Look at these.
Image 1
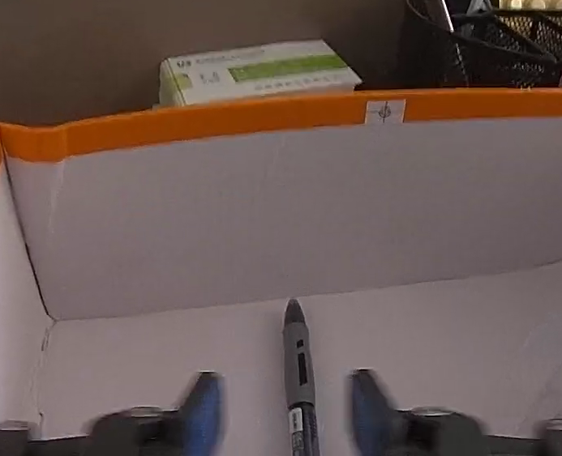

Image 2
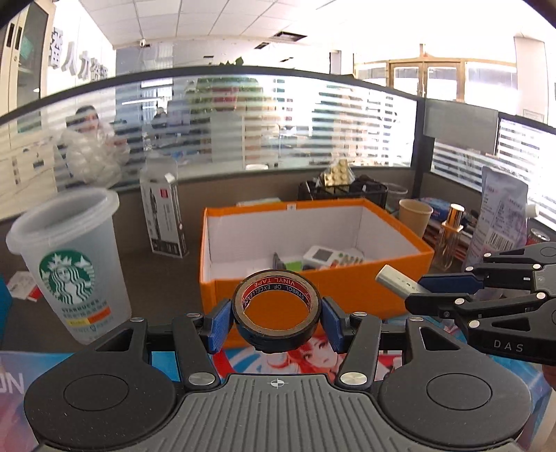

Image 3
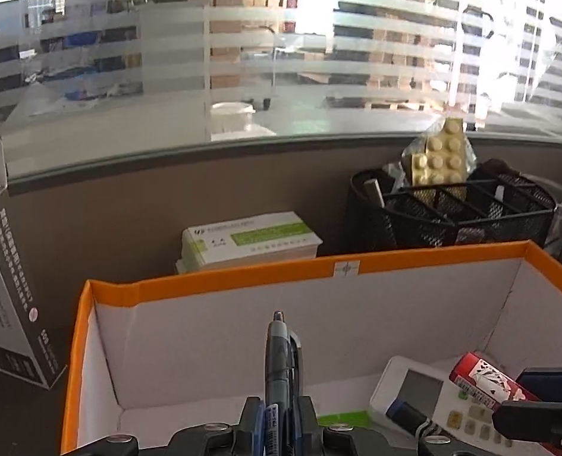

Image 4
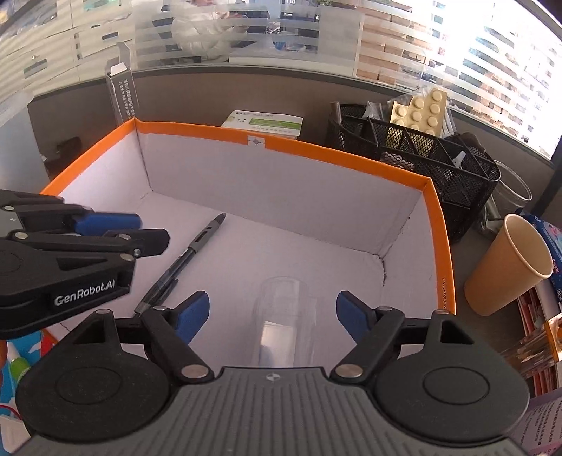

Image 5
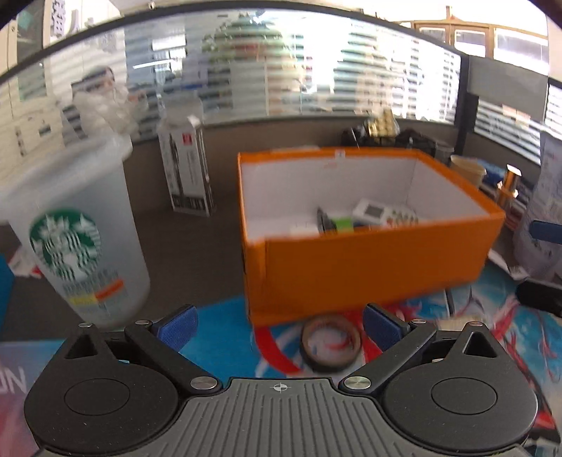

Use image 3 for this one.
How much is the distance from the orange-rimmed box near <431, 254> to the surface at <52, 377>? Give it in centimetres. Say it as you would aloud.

twenty-seven centimetres

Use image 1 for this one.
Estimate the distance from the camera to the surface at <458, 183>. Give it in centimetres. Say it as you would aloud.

twenty-four centimetres

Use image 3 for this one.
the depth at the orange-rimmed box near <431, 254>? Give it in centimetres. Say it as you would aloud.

twenty-six centimetres

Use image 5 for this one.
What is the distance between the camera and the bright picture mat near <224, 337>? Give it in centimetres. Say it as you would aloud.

twenty-three centimetres

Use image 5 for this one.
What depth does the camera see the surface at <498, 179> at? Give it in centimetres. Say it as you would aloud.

forty-one centimetres

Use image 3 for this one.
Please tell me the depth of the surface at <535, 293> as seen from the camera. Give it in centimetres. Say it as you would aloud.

twenty-seven centimetres

